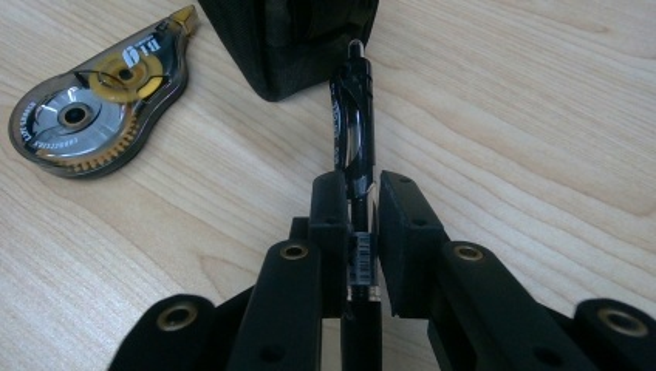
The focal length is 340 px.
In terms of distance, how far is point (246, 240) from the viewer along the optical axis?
0.439 ft

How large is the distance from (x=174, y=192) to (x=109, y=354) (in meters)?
0.062

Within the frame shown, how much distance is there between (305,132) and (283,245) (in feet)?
0.291

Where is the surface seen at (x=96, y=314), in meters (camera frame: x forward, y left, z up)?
(0.120, 0.083, -0.047)

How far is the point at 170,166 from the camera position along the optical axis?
0.478 ft

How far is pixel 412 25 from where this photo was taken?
187 mm

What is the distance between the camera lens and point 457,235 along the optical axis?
138 mm

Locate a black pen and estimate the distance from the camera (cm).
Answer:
(351,125), 11.3 cm

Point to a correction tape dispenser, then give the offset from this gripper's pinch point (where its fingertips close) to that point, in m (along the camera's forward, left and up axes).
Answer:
[96, 113], offset (0.027, 0.105, 0.036)

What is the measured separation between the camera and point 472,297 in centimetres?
5.8

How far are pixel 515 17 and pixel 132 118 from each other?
0.210 metres

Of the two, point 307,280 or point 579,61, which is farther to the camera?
point 579,61

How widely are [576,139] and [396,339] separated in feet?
0.418

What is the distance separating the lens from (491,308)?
0.055 m

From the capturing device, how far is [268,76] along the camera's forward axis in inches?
5.66

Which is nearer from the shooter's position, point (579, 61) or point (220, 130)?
point (220, 130)

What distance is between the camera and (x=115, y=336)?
0.387ft

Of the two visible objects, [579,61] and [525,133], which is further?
[579,61]

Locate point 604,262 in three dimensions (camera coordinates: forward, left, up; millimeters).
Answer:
(135, -112, -31)
